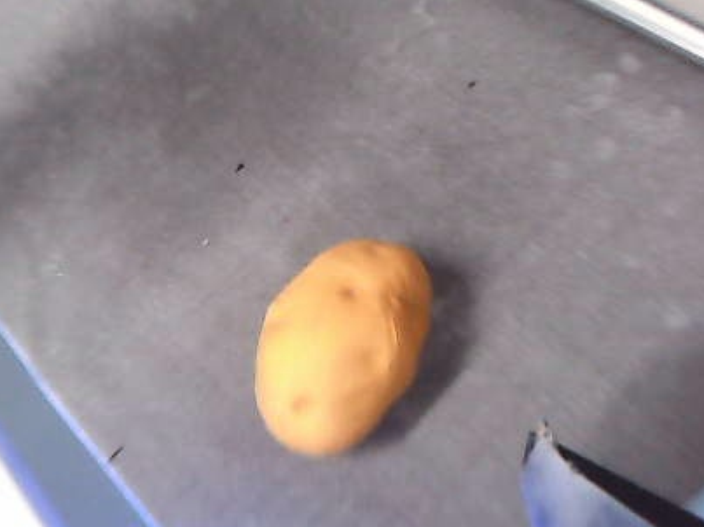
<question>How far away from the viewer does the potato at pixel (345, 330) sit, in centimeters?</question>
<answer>30.1 cm</answer>
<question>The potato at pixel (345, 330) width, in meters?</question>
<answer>0.063 m</answer>
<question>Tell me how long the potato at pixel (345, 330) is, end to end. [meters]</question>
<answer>0.089 m</answer>
